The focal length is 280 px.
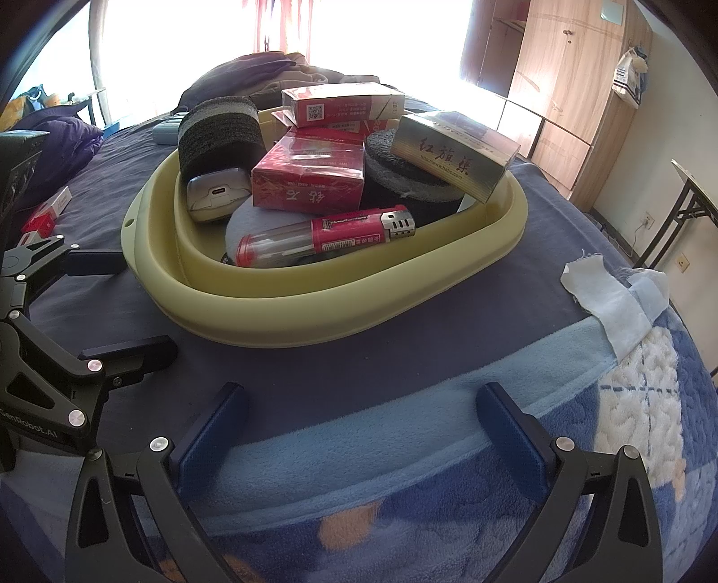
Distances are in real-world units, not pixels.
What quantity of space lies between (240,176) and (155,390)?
0.460ft

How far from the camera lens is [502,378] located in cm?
11.9

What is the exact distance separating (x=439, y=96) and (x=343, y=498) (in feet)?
6.68

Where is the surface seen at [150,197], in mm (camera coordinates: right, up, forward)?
(-148, 70, 136)

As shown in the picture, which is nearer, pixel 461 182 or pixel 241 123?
pixel 461 182

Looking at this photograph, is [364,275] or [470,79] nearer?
[364,275]

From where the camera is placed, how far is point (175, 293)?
0.317ft

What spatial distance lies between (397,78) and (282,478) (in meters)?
1.90

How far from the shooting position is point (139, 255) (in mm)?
108

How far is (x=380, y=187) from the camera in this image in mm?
144

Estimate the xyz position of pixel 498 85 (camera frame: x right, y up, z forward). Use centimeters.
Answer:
(80.0, 131.6, 118.1)

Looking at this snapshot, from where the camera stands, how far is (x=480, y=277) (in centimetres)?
16.2

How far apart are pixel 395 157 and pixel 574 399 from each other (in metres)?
0.16

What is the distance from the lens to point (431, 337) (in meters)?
0.14

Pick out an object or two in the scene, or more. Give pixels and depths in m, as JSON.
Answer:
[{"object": "fleece blanket", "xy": [404, 449], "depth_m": 0.098}, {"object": "grey-gold carton", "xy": [453, 157], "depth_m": 0.120}, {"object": "red lighter", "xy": [328, 240], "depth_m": 0.122}, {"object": "dark round sponge", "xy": [404, 180], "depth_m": 0.144}]

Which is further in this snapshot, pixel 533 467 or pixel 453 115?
pixel 453 115

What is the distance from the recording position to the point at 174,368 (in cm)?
11.5

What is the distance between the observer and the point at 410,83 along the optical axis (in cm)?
134.7
